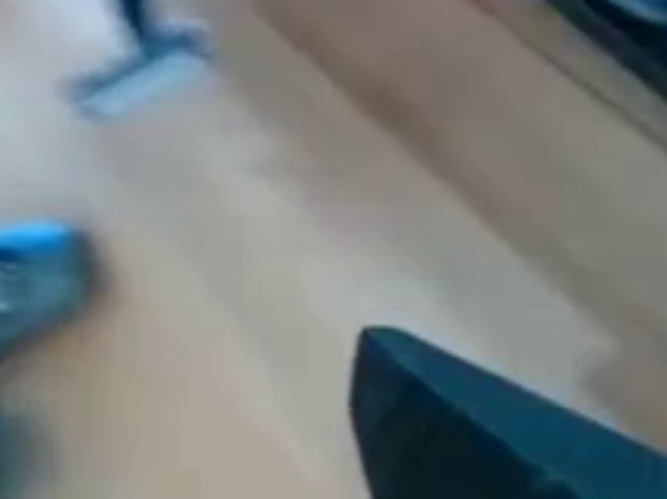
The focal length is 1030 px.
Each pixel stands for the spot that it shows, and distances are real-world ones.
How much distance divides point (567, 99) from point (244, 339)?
0.116 metres

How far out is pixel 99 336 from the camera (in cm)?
34.4

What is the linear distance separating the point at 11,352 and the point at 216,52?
5.05 inches

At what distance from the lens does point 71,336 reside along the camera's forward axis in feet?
1.142

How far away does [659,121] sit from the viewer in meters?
0.300

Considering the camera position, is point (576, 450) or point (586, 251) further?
point (586, 251)

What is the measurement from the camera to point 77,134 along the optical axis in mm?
363

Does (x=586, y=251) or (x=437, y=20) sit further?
(x=437, y=20)

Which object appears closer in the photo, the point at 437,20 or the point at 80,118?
the point at 437,20

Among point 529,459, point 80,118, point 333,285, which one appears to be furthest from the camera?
point 80,118

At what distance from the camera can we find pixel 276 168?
334 millimetres

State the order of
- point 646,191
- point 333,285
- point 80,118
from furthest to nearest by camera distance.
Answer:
point 80,118, point 333,285, point 646,191

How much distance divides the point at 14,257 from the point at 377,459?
0.831ft

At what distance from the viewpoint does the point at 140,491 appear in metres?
0.329

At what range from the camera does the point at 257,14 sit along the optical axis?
346 millimetres

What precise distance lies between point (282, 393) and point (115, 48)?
13.8 centimetres

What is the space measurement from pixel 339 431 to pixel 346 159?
0.082 meters

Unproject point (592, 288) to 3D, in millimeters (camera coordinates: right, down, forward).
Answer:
(65, 10, 297)

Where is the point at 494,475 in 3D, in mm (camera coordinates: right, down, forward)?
(12, 17, 86)

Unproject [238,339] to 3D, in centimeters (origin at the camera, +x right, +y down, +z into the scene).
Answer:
(-3.0, 2.8, 32.8)

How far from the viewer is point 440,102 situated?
1.050 ft

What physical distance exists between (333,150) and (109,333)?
0.096m

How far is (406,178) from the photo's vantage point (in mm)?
319
